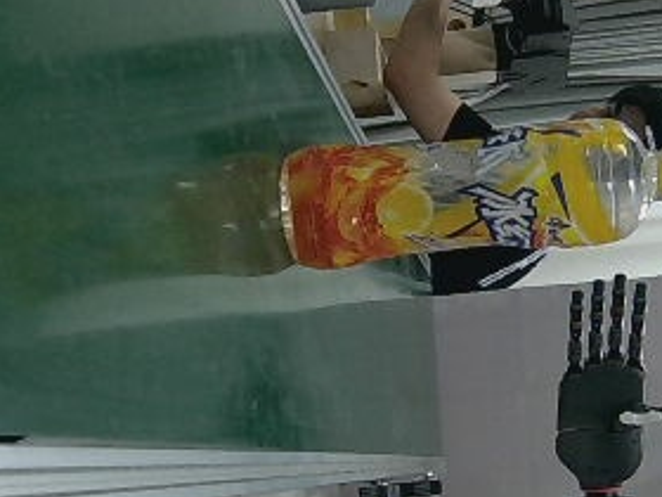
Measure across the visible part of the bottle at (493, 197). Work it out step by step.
Real span ~ 5.7 cm
Endpoints: (488, 138), (497, 244)
Span in the image = sqrt((497 - 488)**2 + (244 - 138)**2) = 106 px
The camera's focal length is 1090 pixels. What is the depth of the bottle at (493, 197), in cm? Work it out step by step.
Depth = focal length * real span / span in the image = 1090 * 5.7 / 106 = 58.6 cm
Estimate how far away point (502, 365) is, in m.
1.79
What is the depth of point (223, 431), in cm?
42.0
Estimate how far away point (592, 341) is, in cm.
143.5
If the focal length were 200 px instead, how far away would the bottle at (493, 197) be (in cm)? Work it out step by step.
Depth = focal length * real span / span in the image = 200 * 5.7 / 106 = 10.8 cm
